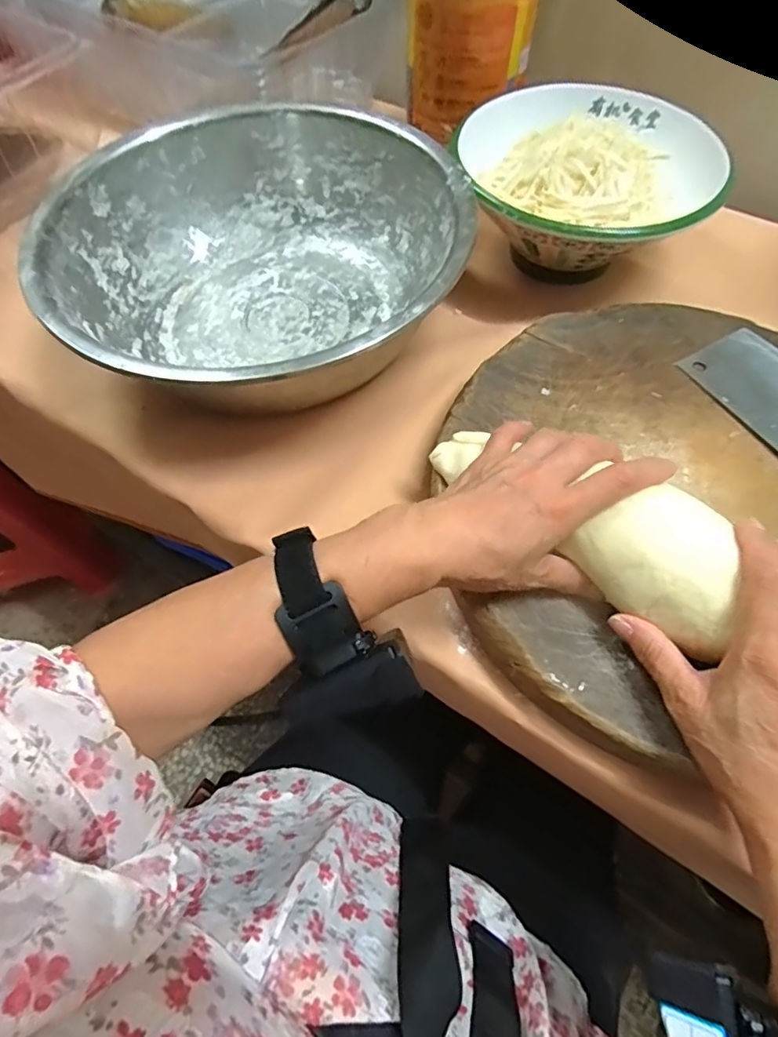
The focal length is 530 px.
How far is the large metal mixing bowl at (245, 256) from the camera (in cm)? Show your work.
Endpoints: (20, 253), (471, 253)
Actual size ≈ 39.0 cm
Apparent size = 471 - 20 = 451 px
Distance from the camera = focal length * actual size / apparent size = 530 * 39.0 / 451 = 45.8 cm
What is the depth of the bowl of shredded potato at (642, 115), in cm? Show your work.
Endpoints: (491, 219), (694, 115)
Actual size ≈ 21.7 cm
Apparent size = sqrt((694 - 491)^2 + (219 - 115)^2) = 228 px
Distance from the camera = focal length * actual size / apparent size = 530 * 21.7 / 228 = 50.4 cm
